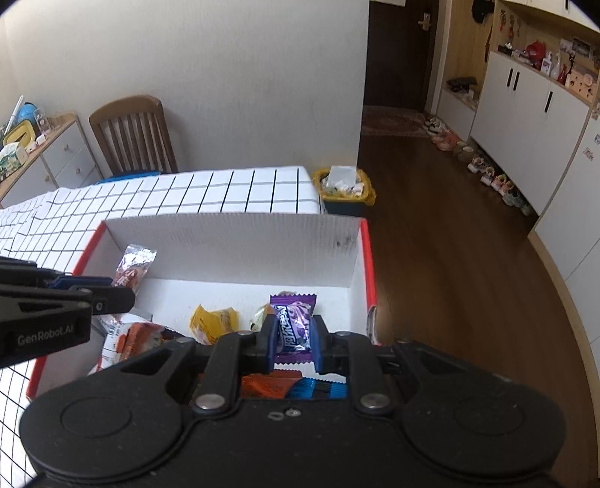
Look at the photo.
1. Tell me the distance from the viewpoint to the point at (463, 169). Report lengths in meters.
roughly 1.794 m
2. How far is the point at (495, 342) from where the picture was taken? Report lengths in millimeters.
roughly 962 mm
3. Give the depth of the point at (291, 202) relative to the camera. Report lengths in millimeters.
roughly 413 mm
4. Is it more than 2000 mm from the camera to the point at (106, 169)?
no
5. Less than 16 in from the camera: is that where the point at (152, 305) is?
yes
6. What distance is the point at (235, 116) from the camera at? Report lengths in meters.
roughly 1.020 m
